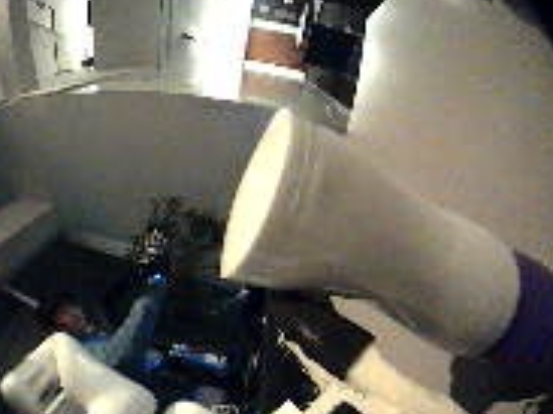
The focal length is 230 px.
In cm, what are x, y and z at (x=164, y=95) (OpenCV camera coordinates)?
(-82.1, -95.1, 165.4)

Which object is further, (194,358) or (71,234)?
(71,234)

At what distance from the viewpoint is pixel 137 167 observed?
6.375 feet

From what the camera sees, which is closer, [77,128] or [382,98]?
[382,98]

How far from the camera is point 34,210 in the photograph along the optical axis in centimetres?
191.5

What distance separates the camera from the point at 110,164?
6.282ft

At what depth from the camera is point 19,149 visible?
1.690 m

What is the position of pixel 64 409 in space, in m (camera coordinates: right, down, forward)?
(-0.362, 0.364, 0.181)

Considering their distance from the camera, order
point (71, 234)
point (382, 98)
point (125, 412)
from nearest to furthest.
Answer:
point (125, 412)
point (382, 98)
point (71, 234)

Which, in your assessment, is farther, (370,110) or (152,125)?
(152,125)

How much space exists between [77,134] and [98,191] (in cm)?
69.3

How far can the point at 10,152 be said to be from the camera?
5.510ft

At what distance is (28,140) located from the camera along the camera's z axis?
1.664 meters

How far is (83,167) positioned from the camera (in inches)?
75.28

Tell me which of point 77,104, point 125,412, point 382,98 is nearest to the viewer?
point 125,412

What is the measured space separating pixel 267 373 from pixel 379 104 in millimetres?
709

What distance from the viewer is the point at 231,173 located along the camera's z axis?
1981mm

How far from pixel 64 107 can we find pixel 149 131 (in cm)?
101.7

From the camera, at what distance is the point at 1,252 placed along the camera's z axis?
1.269 meters

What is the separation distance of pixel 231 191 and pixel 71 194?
2.034m

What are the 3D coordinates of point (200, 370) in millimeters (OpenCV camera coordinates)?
(-253, 614, 687)

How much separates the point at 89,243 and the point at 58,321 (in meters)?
2.398

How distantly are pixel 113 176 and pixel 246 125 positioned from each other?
1450mm
